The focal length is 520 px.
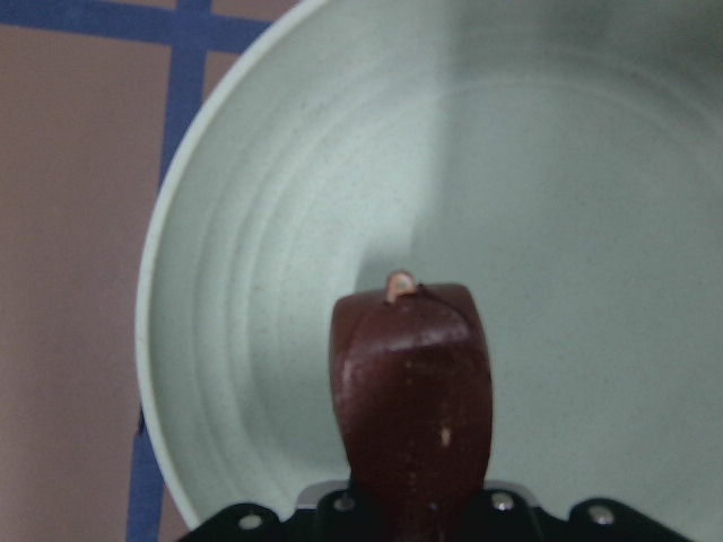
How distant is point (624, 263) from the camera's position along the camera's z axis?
15.2 centimetres

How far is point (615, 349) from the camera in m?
0.155

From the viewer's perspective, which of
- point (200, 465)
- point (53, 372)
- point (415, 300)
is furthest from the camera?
point (53, 372)

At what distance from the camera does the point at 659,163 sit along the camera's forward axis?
15.0 centimetres

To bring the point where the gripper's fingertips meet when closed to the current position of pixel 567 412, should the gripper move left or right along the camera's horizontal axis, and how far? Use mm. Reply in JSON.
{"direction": "right", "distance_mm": 48}

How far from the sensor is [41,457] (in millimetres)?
161

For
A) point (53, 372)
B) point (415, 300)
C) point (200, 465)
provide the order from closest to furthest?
point (415, 300)
point (200, 465)
point (53, 372)

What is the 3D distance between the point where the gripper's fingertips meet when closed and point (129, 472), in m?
0.085

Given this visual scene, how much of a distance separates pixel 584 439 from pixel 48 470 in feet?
0.542

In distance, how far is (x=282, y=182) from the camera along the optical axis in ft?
0.471

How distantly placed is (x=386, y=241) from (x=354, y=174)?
2.1 centimetres

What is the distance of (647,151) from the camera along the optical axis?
5.88 inches

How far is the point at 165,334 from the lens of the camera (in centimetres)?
13.7

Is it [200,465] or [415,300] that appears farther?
[200,465]

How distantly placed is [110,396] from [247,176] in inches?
3.21

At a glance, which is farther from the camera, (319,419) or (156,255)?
(319,419)

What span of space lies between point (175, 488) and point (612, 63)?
0.161m

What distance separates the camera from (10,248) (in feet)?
0.508

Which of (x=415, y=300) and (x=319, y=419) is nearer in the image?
(x=415, y=300)

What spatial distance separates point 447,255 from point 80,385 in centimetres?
11.8

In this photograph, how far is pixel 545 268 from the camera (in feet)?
0.500

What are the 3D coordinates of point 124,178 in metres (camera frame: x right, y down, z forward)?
(-0.071, -0.027, 0.152)

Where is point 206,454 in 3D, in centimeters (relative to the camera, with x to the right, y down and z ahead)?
(-4.3, 4.9, 13.9)

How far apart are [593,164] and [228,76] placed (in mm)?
103

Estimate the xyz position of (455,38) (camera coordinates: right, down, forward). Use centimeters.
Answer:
(2.3, -6.1, 13.7)

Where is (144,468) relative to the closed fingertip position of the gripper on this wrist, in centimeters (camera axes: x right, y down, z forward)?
(-8.1, 0.3, 0.1)
